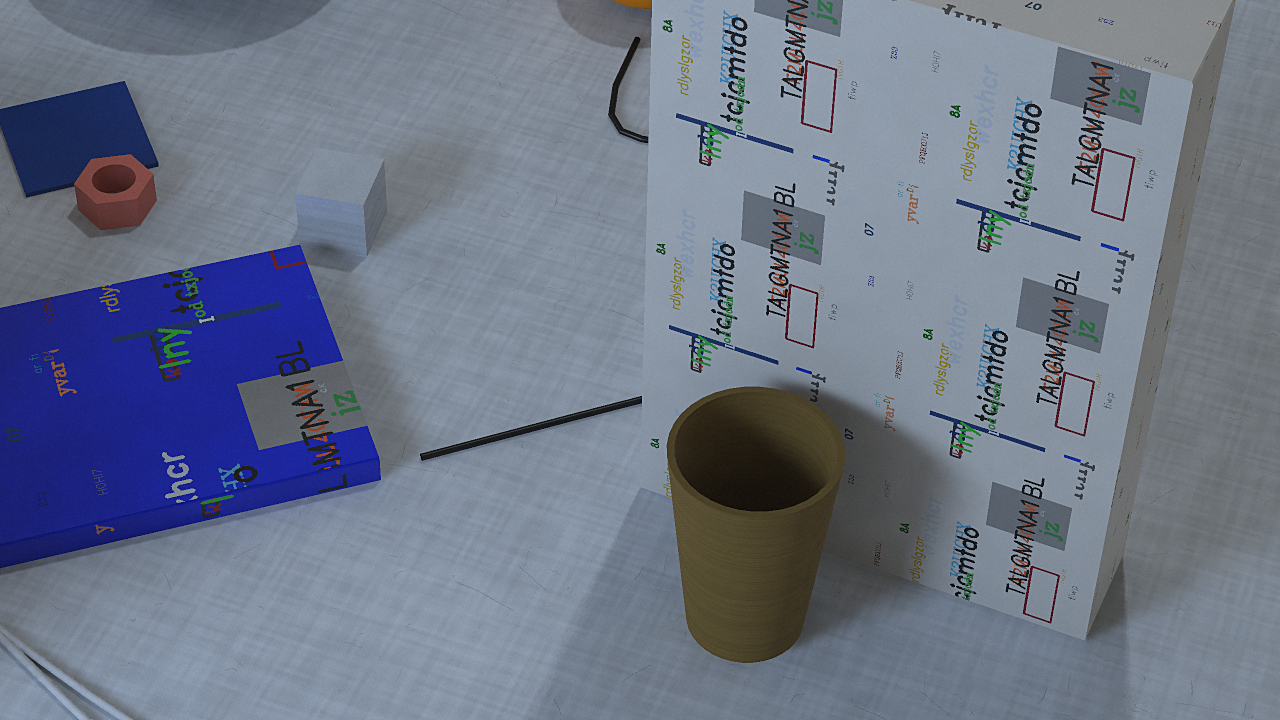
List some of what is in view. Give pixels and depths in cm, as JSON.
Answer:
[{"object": "cup", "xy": [750, 552], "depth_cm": 115.4}]

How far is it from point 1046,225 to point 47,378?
0.47 m

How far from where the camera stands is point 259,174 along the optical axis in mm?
1420

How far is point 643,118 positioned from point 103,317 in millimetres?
290

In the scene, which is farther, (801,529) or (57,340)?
(57,340)

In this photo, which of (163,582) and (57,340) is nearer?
(163,582)

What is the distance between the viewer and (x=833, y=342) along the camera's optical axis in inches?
46.11

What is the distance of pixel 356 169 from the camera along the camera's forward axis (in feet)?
4.51

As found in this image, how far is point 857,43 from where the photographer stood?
41.89 inches

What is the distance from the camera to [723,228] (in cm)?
115.5

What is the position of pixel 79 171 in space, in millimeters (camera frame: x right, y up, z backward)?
(-268, 90, -1416)

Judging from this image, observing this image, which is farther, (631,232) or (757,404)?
(631,232)

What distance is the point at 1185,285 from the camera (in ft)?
4.52

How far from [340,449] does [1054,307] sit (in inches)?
13.18

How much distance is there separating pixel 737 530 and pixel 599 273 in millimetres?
262

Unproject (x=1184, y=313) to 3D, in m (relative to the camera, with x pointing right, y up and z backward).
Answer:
(0.251, 0.021, -1.364)

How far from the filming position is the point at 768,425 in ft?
3.91

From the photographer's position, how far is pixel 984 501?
3.921 feet
